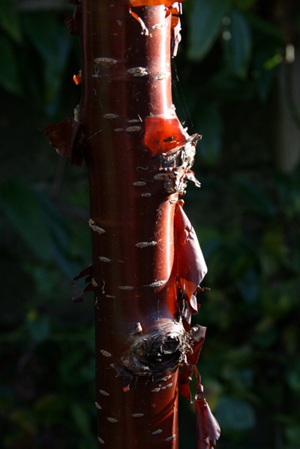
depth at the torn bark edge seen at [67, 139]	28.2 inches.
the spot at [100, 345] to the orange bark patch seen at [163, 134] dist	7.9 inches.
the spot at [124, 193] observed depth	27.1 inches.
